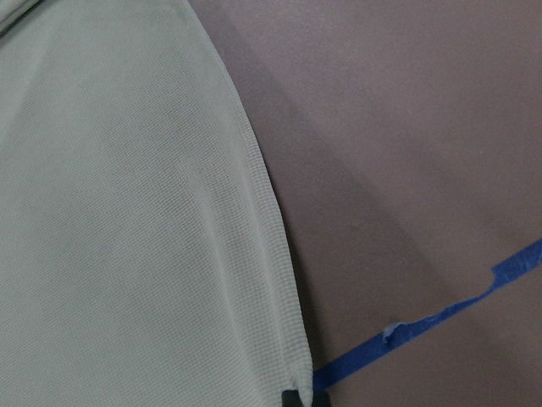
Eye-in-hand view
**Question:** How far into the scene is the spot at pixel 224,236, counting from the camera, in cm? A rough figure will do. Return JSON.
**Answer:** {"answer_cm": 23}

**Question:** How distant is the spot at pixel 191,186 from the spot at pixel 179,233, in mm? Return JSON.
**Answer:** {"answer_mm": 30}

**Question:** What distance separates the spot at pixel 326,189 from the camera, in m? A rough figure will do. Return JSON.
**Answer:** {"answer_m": 0.22}

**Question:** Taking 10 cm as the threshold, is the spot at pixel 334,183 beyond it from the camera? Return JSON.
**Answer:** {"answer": true}

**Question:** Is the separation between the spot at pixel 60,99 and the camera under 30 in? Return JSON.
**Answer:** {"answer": true}

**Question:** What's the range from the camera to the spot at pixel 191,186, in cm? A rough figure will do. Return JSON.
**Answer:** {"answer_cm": 25}

